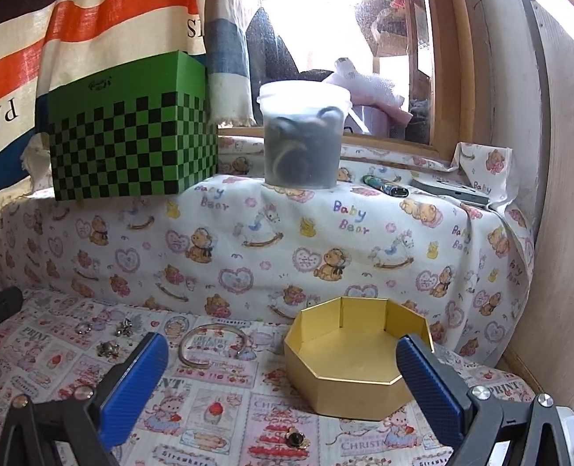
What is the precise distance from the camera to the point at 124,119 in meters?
0.196

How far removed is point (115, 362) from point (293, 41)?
86.0 cm

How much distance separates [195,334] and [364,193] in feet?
0.718

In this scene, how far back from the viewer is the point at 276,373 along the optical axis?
21.0 centimetres

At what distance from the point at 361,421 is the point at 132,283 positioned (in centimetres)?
27.9

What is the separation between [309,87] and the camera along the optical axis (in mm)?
223

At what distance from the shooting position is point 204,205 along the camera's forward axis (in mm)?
246

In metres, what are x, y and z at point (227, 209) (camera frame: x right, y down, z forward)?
(-0.055, -0.022, 0.245)

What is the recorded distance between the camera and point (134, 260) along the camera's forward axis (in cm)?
26.7

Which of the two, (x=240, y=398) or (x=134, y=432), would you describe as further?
(x=240, y=398)

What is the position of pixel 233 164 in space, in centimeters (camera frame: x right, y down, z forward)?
(-6.9, -9.0, 33.9)

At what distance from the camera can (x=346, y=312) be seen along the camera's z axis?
26.2 cm

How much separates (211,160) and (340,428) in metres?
0.305

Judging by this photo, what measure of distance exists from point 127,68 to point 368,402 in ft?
1.082

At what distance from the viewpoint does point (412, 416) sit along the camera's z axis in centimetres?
15.6

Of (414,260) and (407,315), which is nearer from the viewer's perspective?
(407,315)

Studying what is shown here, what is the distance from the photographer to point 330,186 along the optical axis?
0.872 feet

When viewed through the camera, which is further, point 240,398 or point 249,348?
point 249,348

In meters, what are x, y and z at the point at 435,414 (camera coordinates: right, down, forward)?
(0.048, 0.057, 0.062)

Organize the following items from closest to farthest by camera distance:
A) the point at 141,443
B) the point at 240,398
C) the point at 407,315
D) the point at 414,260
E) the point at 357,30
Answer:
the point at 141,443, the point at 240,398, the point at 407,315, the point at 414,260, the point at 357,30

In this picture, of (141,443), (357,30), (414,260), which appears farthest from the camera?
(357,30)

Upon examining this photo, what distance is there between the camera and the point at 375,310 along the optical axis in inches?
9.94

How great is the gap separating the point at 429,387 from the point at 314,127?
22.2 centimetres
